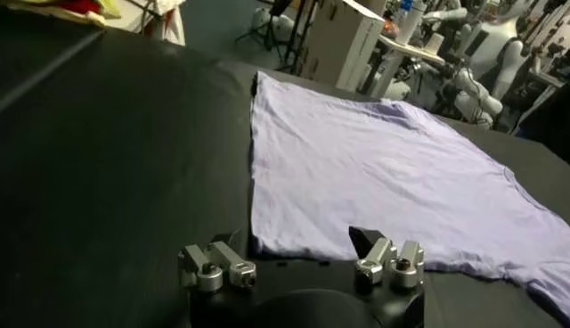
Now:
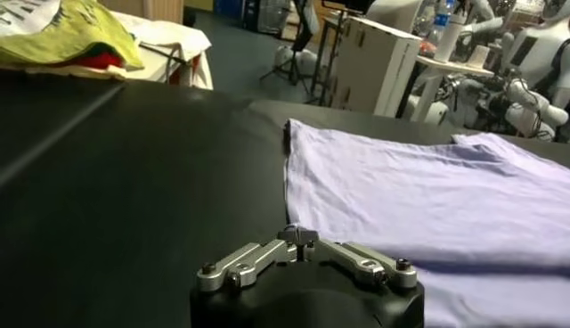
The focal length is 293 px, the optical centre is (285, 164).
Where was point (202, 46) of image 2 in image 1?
[177, 1]
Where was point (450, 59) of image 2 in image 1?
[409, 42]
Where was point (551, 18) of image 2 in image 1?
[503, 16]
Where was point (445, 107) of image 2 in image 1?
[408, 88]
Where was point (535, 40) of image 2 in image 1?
[487, 35]
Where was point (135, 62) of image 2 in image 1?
[113, 11]
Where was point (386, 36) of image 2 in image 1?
[354, 13]
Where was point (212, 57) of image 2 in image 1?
[185, 13]
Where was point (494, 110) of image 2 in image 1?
[445, 95]
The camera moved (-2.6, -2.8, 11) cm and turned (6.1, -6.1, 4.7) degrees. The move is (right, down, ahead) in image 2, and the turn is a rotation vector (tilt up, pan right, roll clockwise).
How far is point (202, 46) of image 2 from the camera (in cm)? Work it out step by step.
Same point in image 1: (177, 1)
Lens distortion: small
With the camera's turn undone = (177, 1) rotated by (-6.1, 6.1, -4.7) degrees = (205, 52)
Disparity in y = 52 - 46 = 6 px, too small to triangulate
Depth: about 92.1 cm
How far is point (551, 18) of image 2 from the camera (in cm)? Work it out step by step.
Same point in image 1: (503, 16)
Lens distortion: small
With the camera's turn undone = (503, 16) rotated by (-6.1, 6.1, -4.7) degrees = (530, 24)
Disparity in x = 530 - 551 = -21 px
Pixels from centre = 530 - 285 = 245 px
Depth = (focal length * move right - pixels from centre * move ahead) / disparity = (293 * (-2.6) - 245 * 11) / (-21) = (-761.8 - 2695) / (-21) = -3456.8 / (-21) = 164.6 cm
